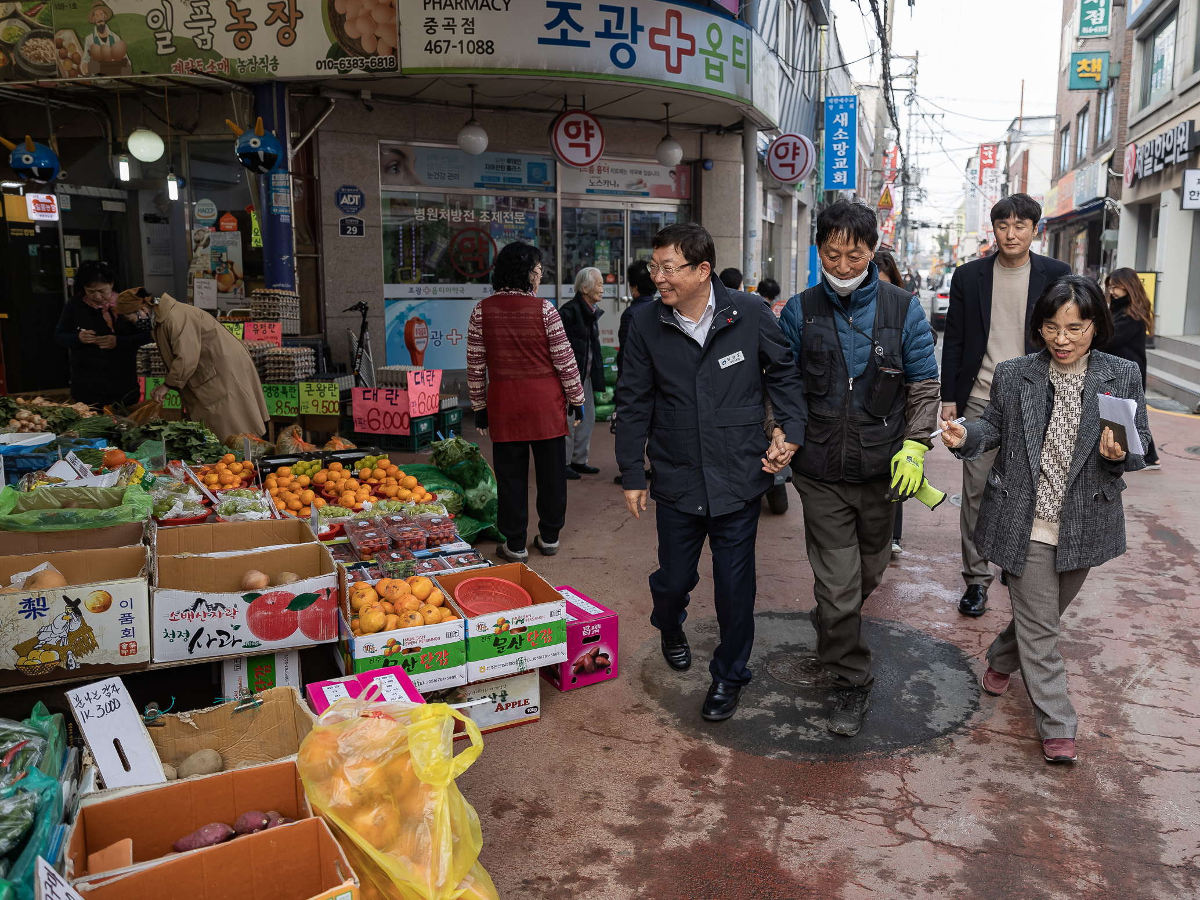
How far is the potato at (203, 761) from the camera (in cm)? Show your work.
Edge pixels: (176, 768), (223, 761)
Physical size: about 14.4 cm
Size in pixels = sqrt((223 - 176)^2 + (768 - 761)^2) = 48 px
Focal length: about 880 px
Distance from the camera = focal length * physical size / size in pixels = 880 * 14.4 / 48 = 264.0 cm
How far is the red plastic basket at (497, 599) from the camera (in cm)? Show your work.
Edge pixels: (455, 600), (523, 588)
Physical size: about 32.0 cm
Size in pixels = sqrt((523 - 455)^2 + (600 - 588)^2) = 69 px
Distance from the camera = focal length * physical size / size in pixels = 880 * 32.0 / 69 = 408.1 cm
